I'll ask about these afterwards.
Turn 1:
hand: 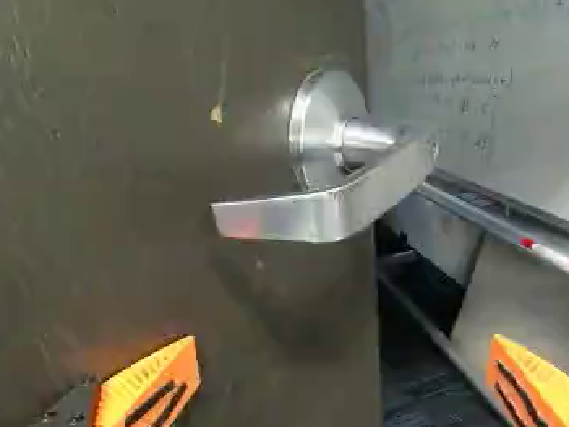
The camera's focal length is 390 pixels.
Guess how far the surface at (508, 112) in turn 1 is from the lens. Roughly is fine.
32 inches.

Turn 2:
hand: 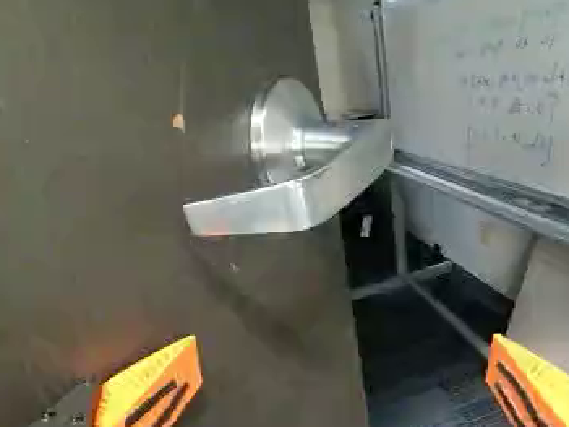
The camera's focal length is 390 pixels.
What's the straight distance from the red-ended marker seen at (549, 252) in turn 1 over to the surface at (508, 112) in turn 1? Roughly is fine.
12 inches.

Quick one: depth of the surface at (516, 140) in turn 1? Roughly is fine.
31 inches.

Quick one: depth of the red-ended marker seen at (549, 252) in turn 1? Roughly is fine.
27 inches.

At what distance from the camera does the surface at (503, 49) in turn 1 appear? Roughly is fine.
31 inches.

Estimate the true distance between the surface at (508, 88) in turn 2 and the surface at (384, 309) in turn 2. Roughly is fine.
43 inches.

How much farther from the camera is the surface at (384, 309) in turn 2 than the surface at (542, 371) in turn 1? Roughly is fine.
62 inches.

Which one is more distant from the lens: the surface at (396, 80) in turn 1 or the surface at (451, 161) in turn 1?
The surface at (396, 80) in turn 1.

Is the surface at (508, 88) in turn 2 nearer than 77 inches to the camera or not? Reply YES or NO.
YES.

